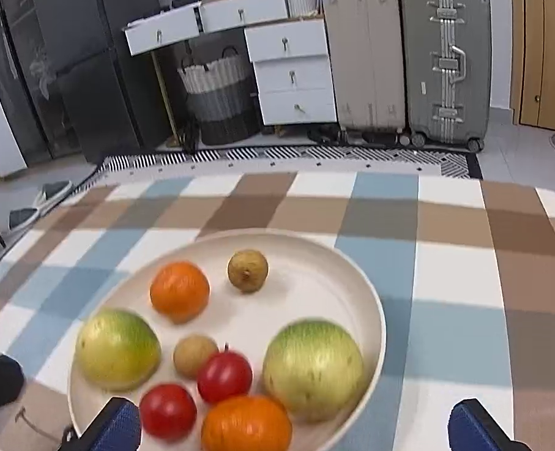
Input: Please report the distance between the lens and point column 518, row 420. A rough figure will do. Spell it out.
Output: sixteen centimetres
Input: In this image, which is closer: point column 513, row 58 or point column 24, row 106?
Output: point column 513, row 58
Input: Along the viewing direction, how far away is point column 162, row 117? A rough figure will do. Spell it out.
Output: two hundred thirty-nine centimetres
